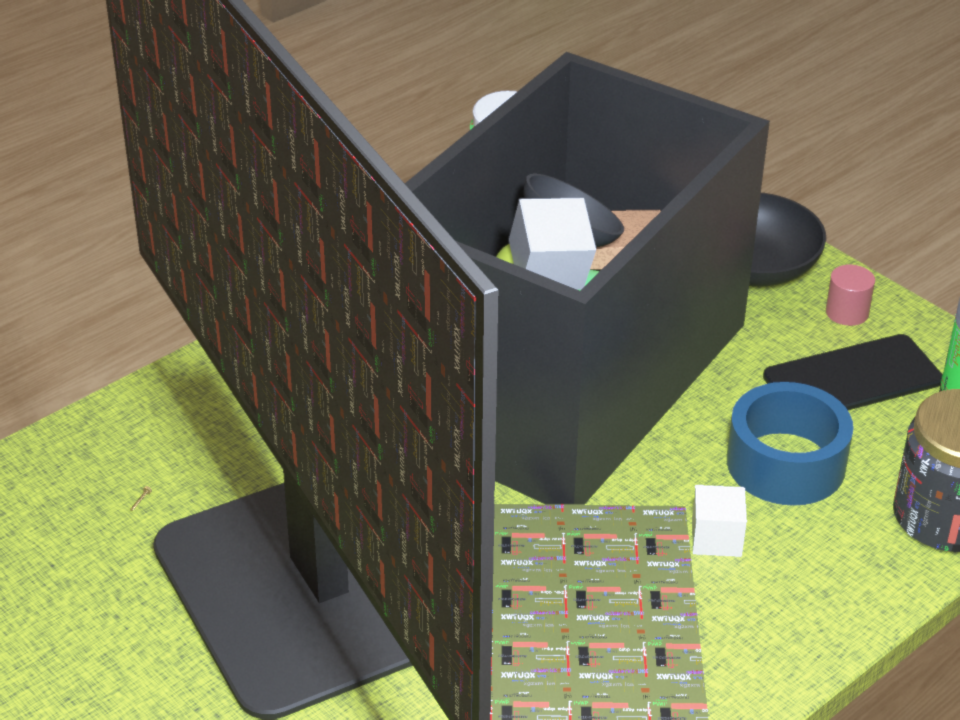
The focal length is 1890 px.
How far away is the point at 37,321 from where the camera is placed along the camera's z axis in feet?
9.365

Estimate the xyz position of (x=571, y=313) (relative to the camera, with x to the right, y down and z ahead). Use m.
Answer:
(0.068, -0.035, 1.401)

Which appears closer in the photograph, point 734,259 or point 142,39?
point 142,39

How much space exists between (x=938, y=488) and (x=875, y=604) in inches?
4.02

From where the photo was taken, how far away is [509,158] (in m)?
1.620

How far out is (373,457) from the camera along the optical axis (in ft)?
3.858

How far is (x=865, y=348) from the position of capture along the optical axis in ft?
5.524

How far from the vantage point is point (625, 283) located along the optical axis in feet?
4.722

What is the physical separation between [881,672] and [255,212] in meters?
0.594

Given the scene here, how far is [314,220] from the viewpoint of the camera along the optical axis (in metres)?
1.139

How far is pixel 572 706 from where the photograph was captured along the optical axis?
1.358 metres

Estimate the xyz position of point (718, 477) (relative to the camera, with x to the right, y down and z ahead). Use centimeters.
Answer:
(19.8, 9.8, 156.6)

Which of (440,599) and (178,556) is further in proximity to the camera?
(178,556)

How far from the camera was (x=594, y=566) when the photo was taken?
4.806ft

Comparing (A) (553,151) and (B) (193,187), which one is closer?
(B) (193,187)

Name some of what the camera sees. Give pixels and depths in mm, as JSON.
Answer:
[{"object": "cylinder", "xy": [850, 295], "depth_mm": 1699}, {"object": "block", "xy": [553, 239], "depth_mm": 1473}]

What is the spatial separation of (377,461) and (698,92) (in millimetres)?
2310

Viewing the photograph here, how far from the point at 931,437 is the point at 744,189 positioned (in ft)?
0.905
